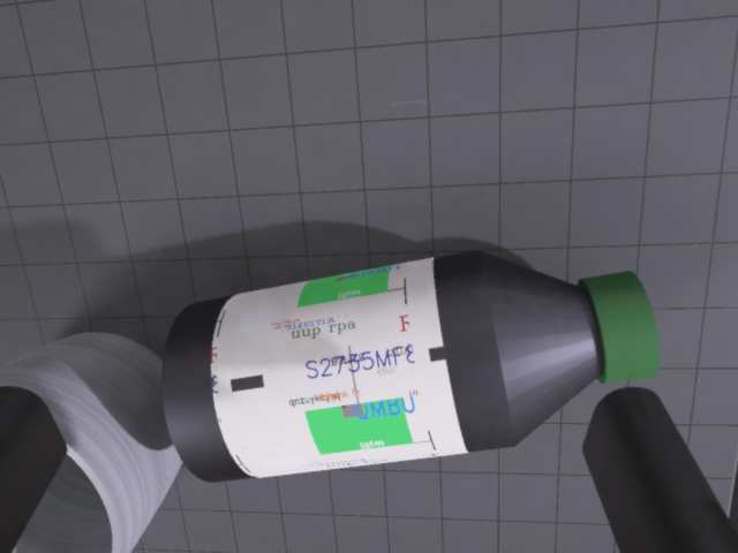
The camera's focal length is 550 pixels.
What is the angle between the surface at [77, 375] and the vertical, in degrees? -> 3
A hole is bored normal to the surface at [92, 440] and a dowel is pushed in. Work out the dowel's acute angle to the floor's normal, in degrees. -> 90
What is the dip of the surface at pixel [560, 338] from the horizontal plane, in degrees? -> 37
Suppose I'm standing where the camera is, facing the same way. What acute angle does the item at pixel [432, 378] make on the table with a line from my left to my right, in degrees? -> 13
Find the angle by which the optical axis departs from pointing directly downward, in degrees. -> 19
